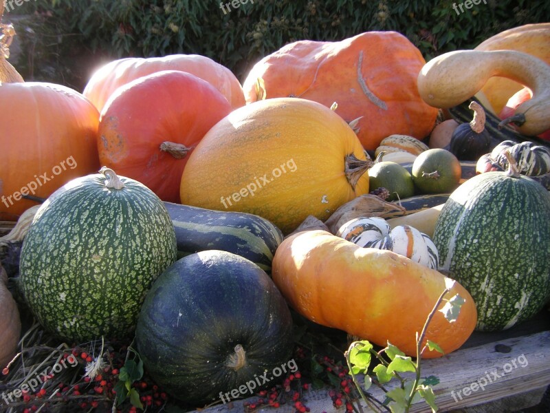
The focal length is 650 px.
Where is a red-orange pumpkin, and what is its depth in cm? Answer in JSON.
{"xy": [353, 82], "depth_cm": 157.1}
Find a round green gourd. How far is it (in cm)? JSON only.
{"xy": [95, 257], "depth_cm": 83.9}
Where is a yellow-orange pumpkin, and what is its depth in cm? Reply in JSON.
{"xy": [368, 292], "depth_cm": 81.7}
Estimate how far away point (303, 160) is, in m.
1.051
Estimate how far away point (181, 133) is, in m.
1.163
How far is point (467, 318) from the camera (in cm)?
83.6
